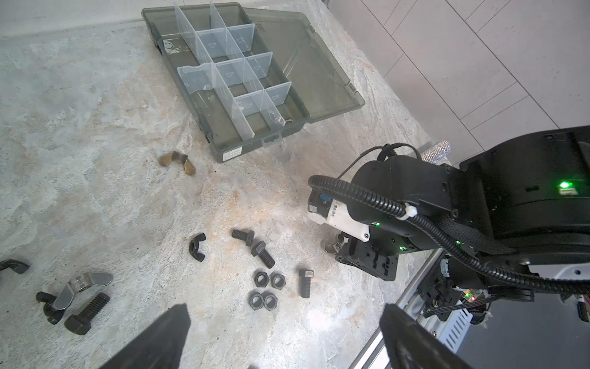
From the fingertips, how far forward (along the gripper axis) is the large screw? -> 10.3 centimetres along the approach axis.
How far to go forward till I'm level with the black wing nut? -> 17.9 centimetres ahead.
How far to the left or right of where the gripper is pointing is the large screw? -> That's 23.6 centimetres left.
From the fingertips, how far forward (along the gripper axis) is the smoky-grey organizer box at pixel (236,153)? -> The smoky-grey organizer box is 29.2 centimetres ahead.
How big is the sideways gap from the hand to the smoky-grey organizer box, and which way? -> Something like 8.1 centimetres left.
